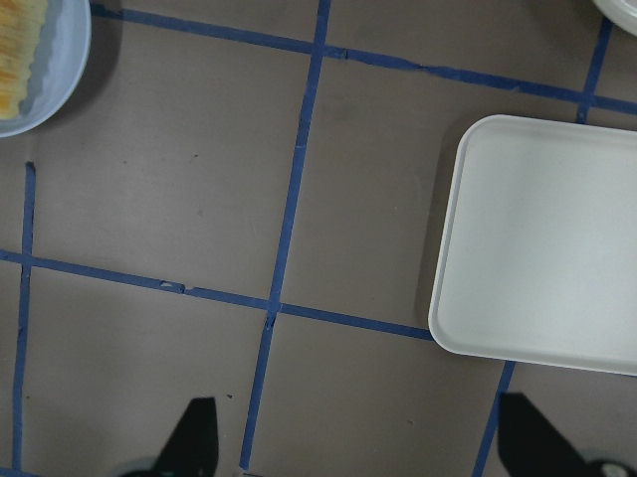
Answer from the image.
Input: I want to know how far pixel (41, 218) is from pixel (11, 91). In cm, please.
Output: Approx. 11.7 centimetres
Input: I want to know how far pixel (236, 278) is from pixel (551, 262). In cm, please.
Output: Approx. 29.8 centimetres
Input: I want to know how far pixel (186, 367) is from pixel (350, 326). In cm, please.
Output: Approx. 17.2 centimetres
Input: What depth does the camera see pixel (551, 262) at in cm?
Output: Approx. 42.8 centimetres
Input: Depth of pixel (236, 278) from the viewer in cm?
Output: Approx. 44.5 centimetres
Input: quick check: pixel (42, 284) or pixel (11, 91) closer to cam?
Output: Pixel (11, 91)
